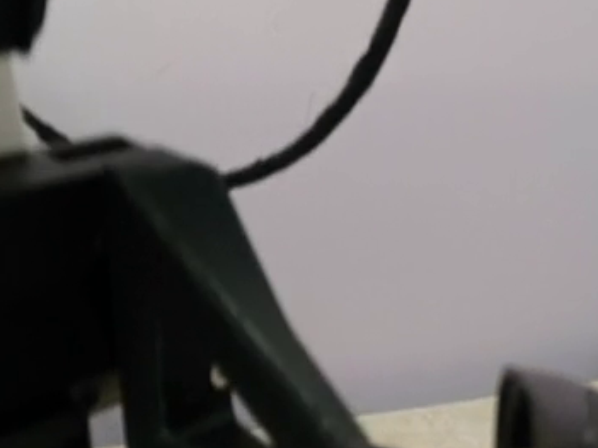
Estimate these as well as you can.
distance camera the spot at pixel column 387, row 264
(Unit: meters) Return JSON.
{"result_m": 0.854}
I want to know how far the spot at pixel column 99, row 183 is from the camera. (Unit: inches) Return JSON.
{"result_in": 6.4}
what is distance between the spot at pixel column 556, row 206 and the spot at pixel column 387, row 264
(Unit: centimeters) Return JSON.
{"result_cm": 19.6}
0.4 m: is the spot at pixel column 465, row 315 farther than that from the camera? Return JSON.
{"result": true}
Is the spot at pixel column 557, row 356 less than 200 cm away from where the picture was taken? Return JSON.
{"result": true}
